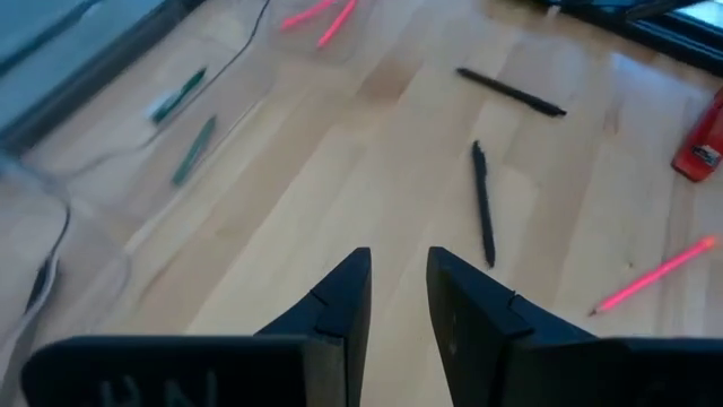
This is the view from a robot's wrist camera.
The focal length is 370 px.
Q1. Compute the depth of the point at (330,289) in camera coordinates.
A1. I'd say 7.9 cm.

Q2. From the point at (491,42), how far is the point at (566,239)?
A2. Estimated: 28.6 cm.

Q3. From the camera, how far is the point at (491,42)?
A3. I'd say 49.7 cm.

